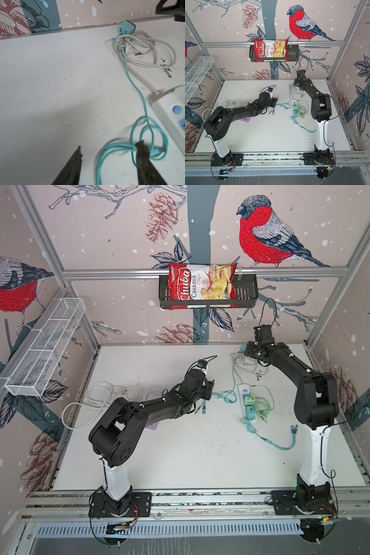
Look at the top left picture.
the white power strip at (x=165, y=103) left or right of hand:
right
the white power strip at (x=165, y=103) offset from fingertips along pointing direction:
5 in
